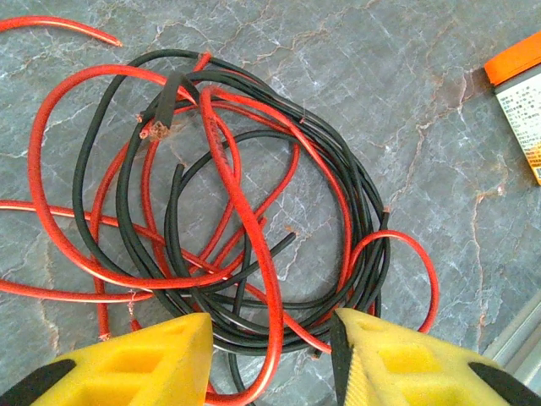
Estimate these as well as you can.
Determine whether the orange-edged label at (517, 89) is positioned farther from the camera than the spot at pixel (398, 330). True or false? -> true
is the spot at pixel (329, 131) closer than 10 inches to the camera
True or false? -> true
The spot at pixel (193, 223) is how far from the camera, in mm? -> 148 millimetres
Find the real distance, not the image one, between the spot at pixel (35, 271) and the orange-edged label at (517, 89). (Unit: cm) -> 30.4 centimetres
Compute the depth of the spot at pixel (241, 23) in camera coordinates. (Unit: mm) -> 179 millimetres
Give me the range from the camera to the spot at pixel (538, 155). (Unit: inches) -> 9.6 inches
